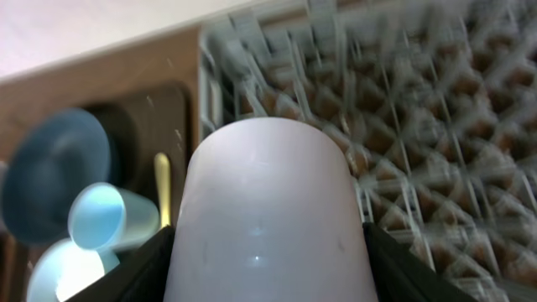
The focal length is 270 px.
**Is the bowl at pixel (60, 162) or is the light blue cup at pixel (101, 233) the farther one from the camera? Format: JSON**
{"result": "bowl"}

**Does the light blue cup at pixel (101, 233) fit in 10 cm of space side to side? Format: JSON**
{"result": true}

